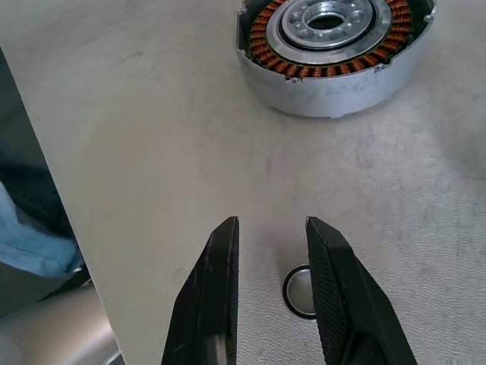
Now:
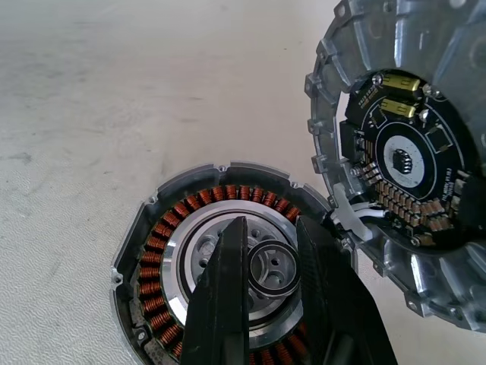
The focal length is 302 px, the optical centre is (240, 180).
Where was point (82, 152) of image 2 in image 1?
[174, 35]
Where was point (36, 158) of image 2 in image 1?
[145, 50]
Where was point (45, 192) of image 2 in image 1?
[163, 64]
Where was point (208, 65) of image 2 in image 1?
out of view
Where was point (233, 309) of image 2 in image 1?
on the gripper
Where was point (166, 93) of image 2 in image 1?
out of view
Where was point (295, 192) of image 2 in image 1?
out of view
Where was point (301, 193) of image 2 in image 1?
out of view
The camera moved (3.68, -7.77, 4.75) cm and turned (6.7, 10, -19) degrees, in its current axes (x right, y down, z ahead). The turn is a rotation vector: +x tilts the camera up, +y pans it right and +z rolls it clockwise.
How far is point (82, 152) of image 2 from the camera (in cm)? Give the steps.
Match in image 1: (174, 35)
Lens distortion: small
With the camera's turn undone = (174, 35) rotated by (-6.7, -10, 19) degrees = (168, 49)
Parallax in y = 49 - 152 = -103 px
Pixels from centre = 49 - 180 = -131 px
Depth = (focal length * move down - pixels from centre * move ahead) / parallax = (302 * (-7.77) - (-131) * 4.75) / (-103) = (-2346.54 - (-622.25)) / (-103) = -1724.29 / (-103) = 16.7 cm
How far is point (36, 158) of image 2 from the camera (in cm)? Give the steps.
Match in image 1: (145, 50)
Lens distortion: small
With the camera's turn undone = (145, 50) rotated by (-6.7, -10, 19) degrees = (134, 51)
Parallax in y = 51 - 158 = -107 px
Pixels from centre = 51 - 180 = -129 px
Depth = (focal length * move down - pixels from centre * move ahead) / parallax = (302 * (-7.77) - (-129) * 4.75) / (-107) = (-2346.54 - (-612.75)) / (-107) = -1733.79 / (-107) = 16.2 cm
